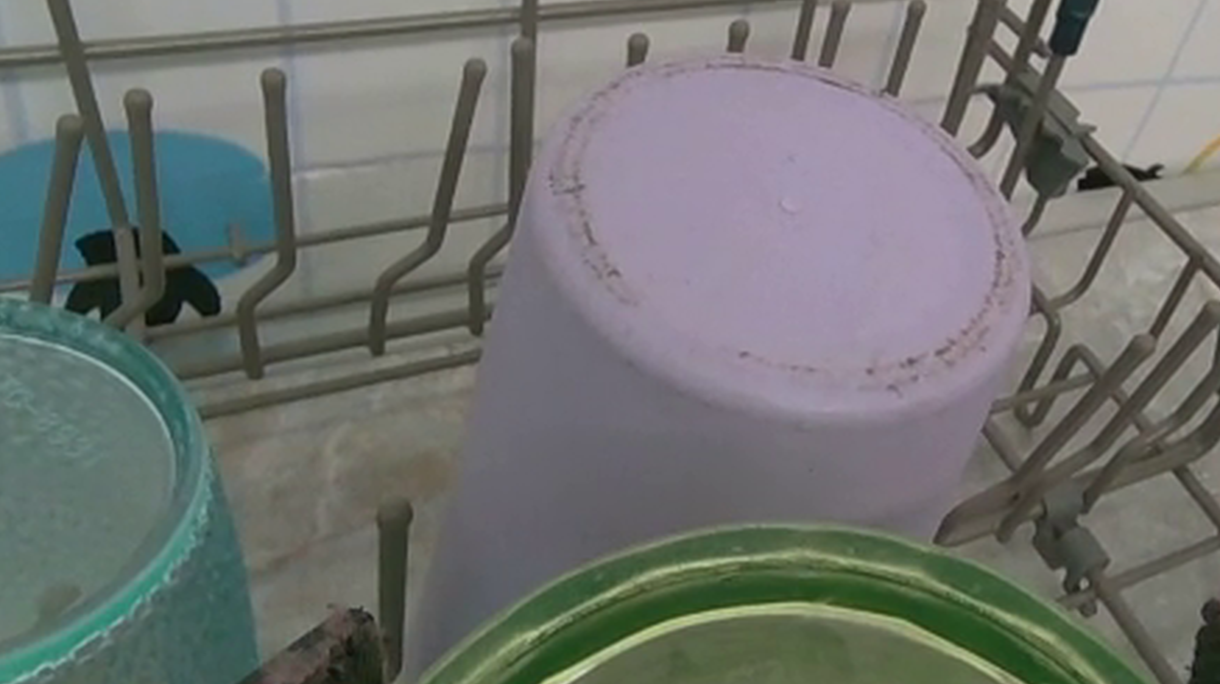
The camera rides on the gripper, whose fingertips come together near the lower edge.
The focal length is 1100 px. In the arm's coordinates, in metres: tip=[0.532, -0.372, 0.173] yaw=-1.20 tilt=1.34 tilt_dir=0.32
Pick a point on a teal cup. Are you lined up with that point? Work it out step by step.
Teal cup: at (23, 545)
Spot straight below the gripper: (788, 672)
Error right in the picture ≈ -0.078 m
Error up in the picture ≈ 0.020 m
Picture right, in the arm's axes = (cos(yaw), sin(yaw)) = (cos(-1.20), sin(-1.20)) = (0.362, -0.932)
Picture up, in the arm's axes = (-sin(yaw), cos(yaw)) = (0.932, 0.362)
Move = error right × picture right + error up × picture up = -0.078 × (0.362, -0.932) + 0.020 × (0.932, 0.362) = (-0.010, 0.080) m
Goal = tip + move = (0.532, -0.372) + (-0.010, 0.080) = (0.522, -0.292) m
Distance to move = √((-0.010)² + 0.080²) = 0.081 m
Lined up (within 0.02 m)? 0.081 ≥ 0.02, so no
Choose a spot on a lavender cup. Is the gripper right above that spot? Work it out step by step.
Lavender cup: at (752, 294)
Spot straight below the gripper: (788, 672)
Error right in the picture ≈ -0.005 m
Error up in the picture ≈ 0.037 m
Picture right, in the arm's axes = (cos(yaw), sin(yaw)) = (cos(-1.20), sin(-1.20)) = (0.362, -0.932)
Picture up, in the arm's axes = (-sin(yaw), cos(yaw)) = (0.932, 0.362)
Move = error right × picture right + error up × picture up = -0.005 × (0.362, -0.932) + 0.037 × (0.932, 0.362) = (0.033, 0.018) m
Goal = tip + move = (0.532, -0.372) + (0.033, 0.018) = (0.565, -0.354) m
Distance to move = √(0.033² + 0.018²) = 0.038 m
Lined up (within 0.02 m)? 0.038 ≥ 0.02, so no
